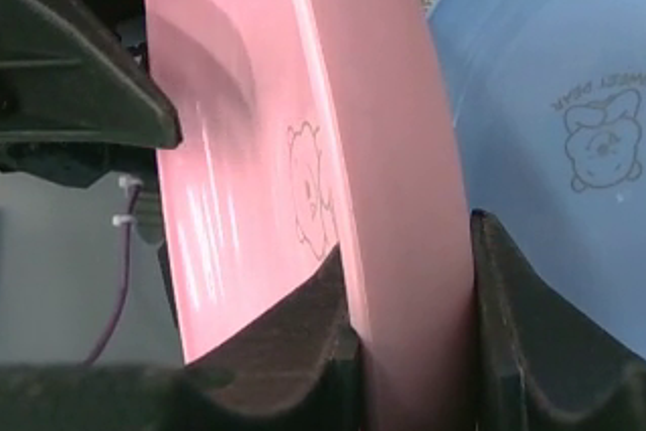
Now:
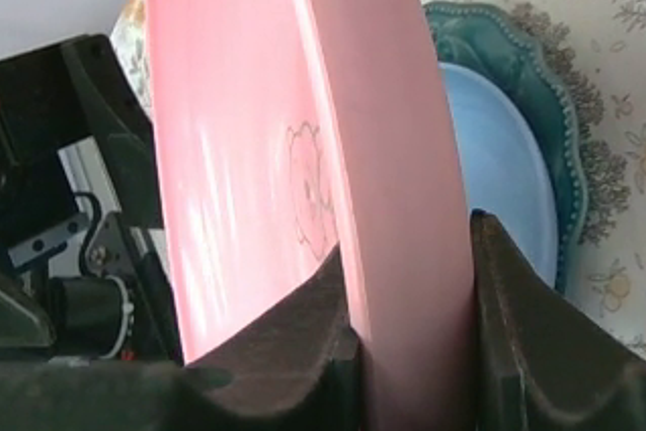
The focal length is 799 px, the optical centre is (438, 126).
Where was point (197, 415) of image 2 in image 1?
on the gripper
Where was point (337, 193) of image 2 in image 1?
moved
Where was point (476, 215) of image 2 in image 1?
on the gripper
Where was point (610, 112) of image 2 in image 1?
out of view
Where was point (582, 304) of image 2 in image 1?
out of view
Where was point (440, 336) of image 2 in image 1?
on the gripper
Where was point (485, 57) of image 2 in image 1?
out of view
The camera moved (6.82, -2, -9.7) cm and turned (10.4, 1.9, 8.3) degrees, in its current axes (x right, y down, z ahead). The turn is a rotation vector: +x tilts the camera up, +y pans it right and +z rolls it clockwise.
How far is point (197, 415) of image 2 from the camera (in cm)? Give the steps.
Same point in image 1: it moves with the camera, so can't triangulate
Depth ≈ 3.8 cm
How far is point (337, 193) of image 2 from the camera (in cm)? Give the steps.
Same point in image 1: it moved, so can't triangulate
Depth ≈ 9.0 cm
